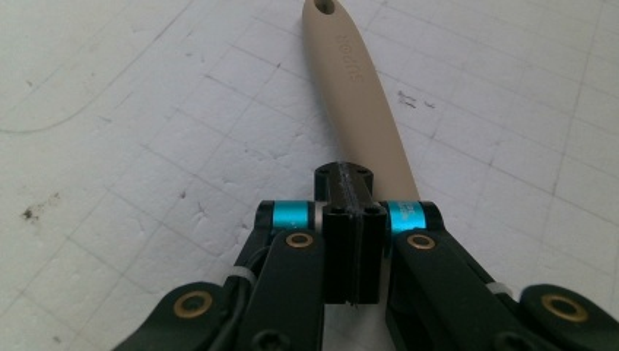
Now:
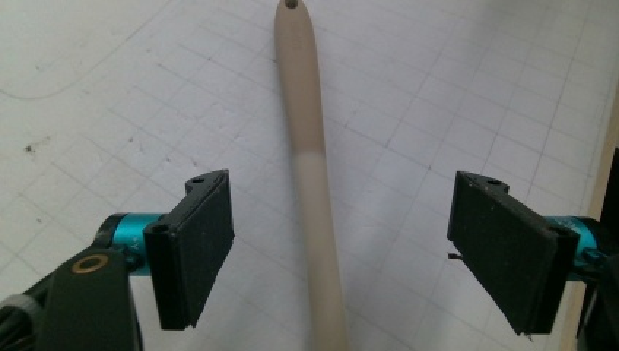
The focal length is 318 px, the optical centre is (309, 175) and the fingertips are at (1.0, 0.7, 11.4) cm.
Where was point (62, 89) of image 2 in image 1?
[69, 116]
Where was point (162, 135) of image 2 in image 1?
[230, 185]
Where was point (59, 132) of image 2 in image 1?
[72, 185]
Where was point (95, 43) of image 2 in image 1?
[110, 44]
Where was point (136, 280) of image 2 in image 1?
out of view
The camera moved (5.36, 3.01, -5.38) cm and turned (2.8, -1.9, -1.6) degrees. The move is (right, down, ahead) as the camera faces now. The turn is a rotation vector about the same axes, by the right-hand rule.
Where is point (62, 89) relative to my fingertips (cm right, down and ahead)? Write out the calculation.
Same point in image 1: (69, 116)
Lens distortion: small
Without the rotation = (69, 116) rotated by (-2.8, 1.9, 1.6) degrees = (88, 127)
Disparity in y = 127 - 89 = 38 px
Pixels from centre = 127 - 175 = -48 px
Depth = (focal length × move down - pixels from centre × move ahead) / disparity = (318 × 3.01 - (-48) × (-5.38)) / 38 = (957.18 - 258.24) / 38 = 698.94 / 38 = 18.4 cm
Right of the camera ≈ -14.5 cm
Down from the camera ≈ -5.0 cm
From the fingertips = (right, down, depth) - fingertips = (-14.5, -5.0, 18.4) - (1.0, 0.7, 11.4) = (-15.5, -5.7, 7.0) cm
Would closing now pinch that exact spot? no
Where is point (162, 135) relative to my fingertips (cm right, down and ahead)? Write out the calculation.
Same point in image 1: (230, 185)
Lens distortion: small
Without the rotation = (230, 185) rotated by (-2.8, 1.9, 1.6) degrees = (240, 198)
Disparity in x = 240 - 162 = 78 px
Pixels from centre = 240 - 309 = -69 px
Depth = (focal length × move right - pixels from centre × move ahead) / disparity = (318 × 5.36 - (-69) × (-5.38)) / 78 = (1704.48 - 371.22) / 78 = 1333.26 / 78 = 17.1 cm
Right of the camera = (x - centre x) × depth / focal length = (162 - 309) × 17.1 / 318 = -7.9 cm
Down from the camera = (y - centre y) × depth / focal length = (135 - 175) × 17.1 / 318 = -2.2 cm
From the fingertips = (right, down, depth) - fingertips = (-7.9, -2.2, 17.1) - (1.0, 0.7, 11.4) = (-8.9, -2.9, 5.7) cm
Would closing now pinch that exact spot? no
